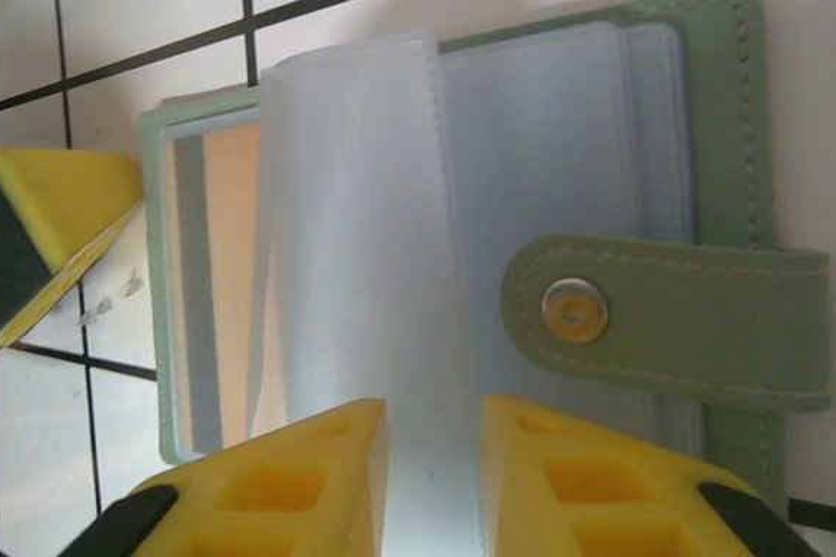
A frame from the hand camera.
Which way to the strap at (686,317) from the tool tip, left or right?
right
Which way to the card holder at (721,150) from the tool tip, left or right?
right
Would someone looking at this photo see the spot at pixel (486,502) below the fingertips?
yes
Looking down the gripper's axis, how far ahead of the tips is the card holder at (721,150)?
1.4 cm
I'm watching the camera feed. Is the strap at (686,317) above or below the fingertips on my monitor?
above
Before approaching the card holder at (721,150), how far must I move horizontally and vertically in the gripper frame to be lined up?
right by 4.3 cm, up by 4.2 cm
